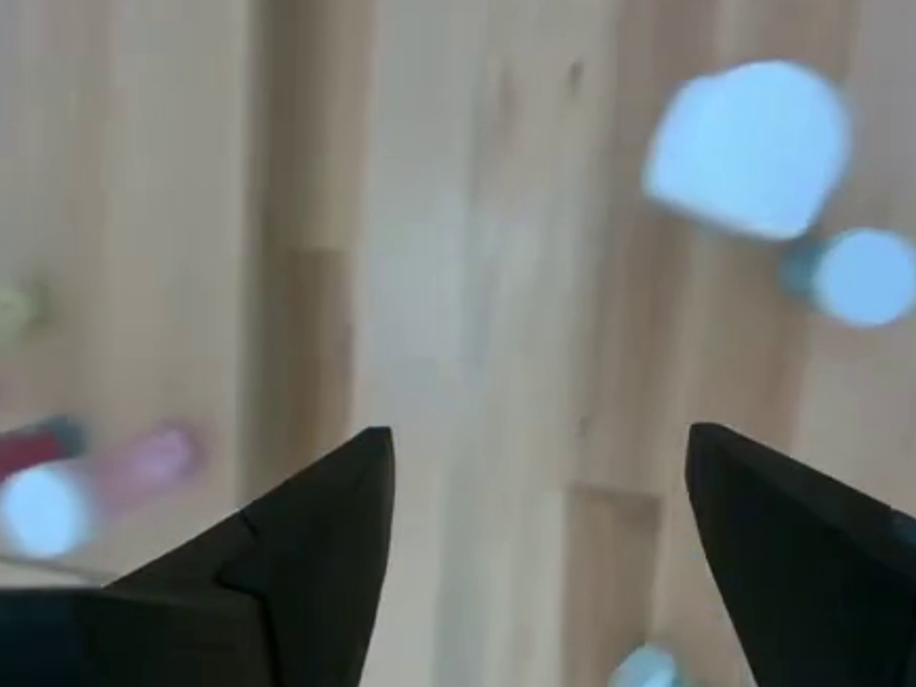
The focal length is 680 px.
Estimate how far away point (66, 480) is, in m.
0.19
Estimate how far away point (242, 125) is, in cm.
23.2
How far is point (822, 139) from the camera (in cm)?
16.5
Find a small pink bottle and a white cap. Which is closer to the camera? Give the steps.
Small pink bottle: pixel (61, 498), depth ≈ 19.2 cm
White cap: pixel (753, 141), depth ≈ 16.7 cm
Comparison: 16.7 < 19.2
Answer: white cap
